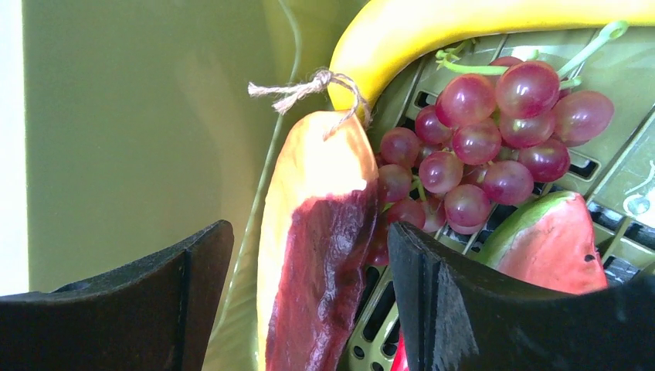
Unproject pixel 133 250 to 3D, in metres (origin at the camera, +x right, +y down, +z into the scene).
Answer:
(-0.090, 0.028, 0.153)

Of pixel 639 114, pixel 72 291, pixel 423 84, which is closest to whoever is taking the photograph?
pixel 72 291

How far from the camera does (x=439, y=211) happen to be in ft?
0.523

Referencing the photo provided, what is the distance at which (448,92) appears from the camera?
0.119 meters

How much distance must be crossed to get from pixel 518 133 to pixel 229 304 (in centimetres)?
21.1

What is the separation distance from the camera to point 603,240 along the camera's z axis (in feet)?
0.471

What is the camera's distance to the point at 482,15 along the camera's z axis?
0.125m

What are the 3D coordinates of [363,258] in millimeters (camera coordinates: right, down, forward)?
(17, 32, 156)

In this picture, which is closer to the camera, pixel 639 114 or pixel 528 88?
pixel 528 88

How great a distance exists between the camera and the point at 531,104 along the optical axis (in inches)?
4.10

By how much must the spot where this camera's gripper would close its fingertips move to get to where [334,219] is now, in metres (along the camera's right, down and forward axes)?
(0.011, -0.004, -0.006)

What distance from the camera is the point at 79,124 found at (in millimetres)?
111

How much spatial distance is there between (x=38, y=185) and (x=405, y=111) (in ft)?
0.533

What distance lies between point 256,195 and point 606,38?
171mm

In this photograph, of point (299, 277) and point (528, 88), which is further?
point (299, 277)

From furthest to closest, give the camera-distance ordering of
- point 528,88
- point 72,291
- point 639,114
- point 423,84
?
1. point 423,84
2. point 639,114
3. point 528,88
4. point 72,291

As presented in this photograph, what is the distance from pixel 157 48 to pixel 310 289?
4.98 inches

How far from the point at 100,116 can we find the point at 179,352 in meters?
0.083

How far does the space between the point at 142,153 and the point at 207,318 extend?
0.070 metres

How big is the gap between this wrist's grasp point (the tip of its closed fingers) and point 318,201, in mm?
13

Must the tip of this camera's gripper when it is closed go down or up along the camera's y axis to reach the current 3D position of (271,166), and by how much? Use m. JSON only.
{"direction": "up", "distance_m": 0.030}

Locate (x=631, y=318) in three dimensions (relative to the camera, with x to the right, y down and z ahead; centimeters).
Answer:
(3.4, 1.4, 3.7)

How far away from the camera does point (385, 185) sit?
0.152 meters

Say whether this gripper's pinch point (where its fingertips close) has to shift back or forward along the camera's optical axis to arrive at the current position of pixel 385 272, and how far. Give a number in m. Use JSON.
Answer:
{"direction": "forward", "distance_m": 0.059}

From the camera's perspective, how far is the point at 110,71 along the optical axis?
0.110m

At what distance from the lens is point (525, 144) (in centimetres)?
12.2

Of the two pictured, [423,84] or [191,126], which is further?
[423,84]
